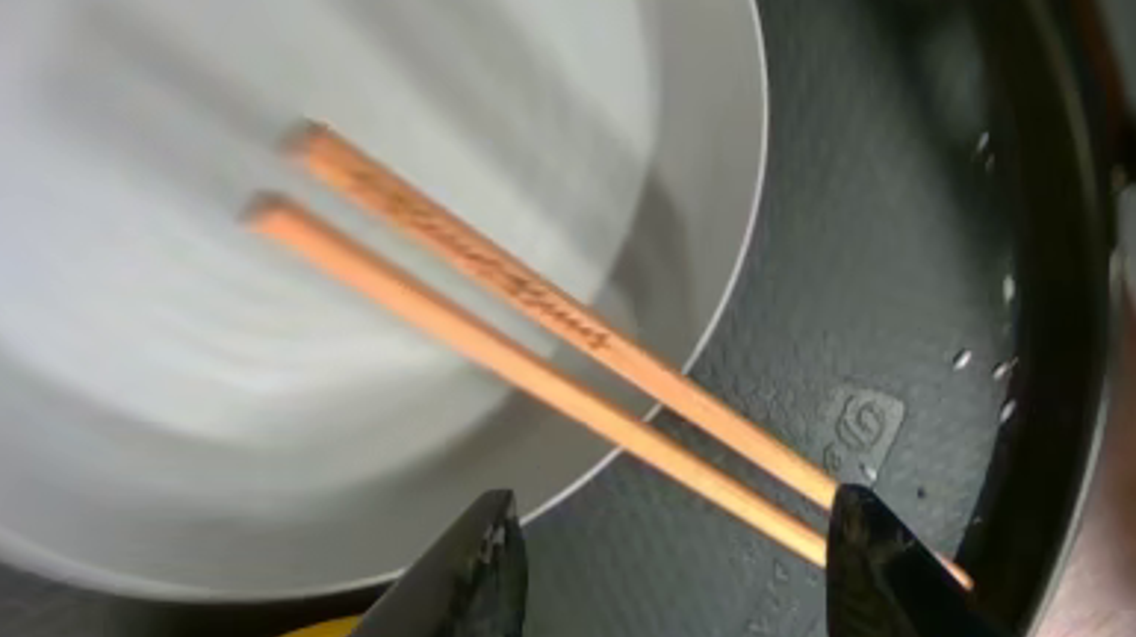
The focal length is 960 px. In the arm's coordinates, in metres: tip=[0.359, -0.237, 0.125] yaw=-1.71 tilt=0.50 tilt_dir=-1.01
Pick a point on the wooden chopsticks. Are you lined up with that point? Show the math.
Wooden chopsticks: at (529, 296)
Spot straight below the gripper: (485, 310)
Gap right in the image ≈ 0.009 m
Gap up in the image ≈ 0.001 m
Image right, in the arm's axes = (cos(yaw), sin(yaw)) = (cos(-1.71), sin(-1.71)) = (-0.139, -0.990)
Image up, in the arm's axes = (-sin(yaw), cos(yaw)) = (0.990, -0.139)
Move = gap right × image right + gap up × image up = 0.009 × (-0.139, -0.990) + 0.001 × (0.990, -0.139) = (0.000, -0.009) m
Target = tip + move = (0.359, -0.237) + (0.000, -0.009) = (0.359, -0.246) m
Distance to move = √(0.000² + (-0.009)²) = 0.009 m
Lined up (within 0.02 m)? 0.009 < 0.02, so yes
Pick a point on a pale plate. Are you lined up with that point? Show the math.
Pale plate: at (95, 110)
Spot straight below the gripper: (485, 310)
Gap right in the image ≈ -0.067 m
Gap up in the image ≈ 0.037 m
Image right, in the arm's axes = (cos(yaw), sin(yaw)) = (cos(-1.71), sin(-1.71)) = (-0.139, -0.990)
Image up, in the arm's axes = (-sin(yaw), cos(yaw)) = (0.990, -0.139)
Move = gap right × image right + gap up × image up = -0.067 × (-0.139, -0.990) + 0.037 × (0.990, -0.139) = (0.046, 0.061) m
Target = tip + move = (0.359, -0.237) + (0.046, 0.061) = (0.405, -0.176) m
Distance to move = √(0.046² + 0.061²) = 0.076 m
Lined up (within 0.02 m)? 0.076 ≥ 0.02, so no
